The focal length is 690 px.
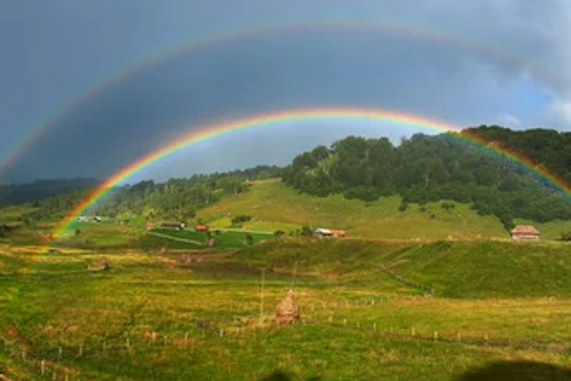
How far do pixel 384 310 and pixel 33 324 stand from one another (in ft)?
116

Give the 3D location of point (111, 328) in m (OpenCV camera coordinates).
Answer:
(-15.19, 12.18, 62.32)

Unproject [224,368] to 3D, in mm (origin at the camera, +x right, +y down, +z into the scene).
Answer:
(-3875, 11417, 44666)

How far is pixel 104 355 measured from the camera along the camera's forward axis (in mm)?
50873

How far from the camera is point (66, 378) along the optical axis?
4422 cm

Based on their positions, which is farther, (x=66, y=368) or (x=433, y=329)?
(x=433, y=329)

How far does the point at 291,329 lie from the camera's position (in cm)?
5662

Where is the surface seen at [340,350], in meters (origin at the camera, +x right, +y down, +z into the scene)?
(3.89, 11.35, 48.46)

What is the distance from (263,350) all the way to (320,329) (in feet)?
28.9

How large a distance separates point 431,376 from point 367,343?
369 inches

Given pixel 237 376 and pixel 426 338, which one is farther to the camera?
pixel 426 338

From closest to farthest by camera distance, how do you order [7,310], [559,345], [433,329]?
1. [559,345]
2. [433,329]
3. [7,310]

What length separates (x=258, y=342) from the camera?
51956 millimetres

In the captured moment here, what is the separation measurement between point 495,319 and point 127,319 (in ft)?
117

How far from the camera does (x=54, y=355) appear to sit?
169 ft

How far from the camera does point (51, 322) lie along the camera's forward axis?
66511 millimetres

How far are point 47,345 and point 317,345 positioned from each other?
2179 cm

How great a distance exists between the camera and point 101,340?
187 ft

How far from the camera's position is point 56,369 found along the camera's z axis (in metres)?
46.4

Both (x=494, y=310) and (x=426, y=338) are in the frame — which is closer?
(x=426, y=338)

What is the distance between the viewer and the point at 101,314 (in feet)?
232

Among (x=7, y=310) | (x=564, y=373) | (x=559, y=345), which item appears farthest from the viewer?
(x=7, y=310)

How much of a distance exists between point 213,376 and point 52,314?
3442 centimetres
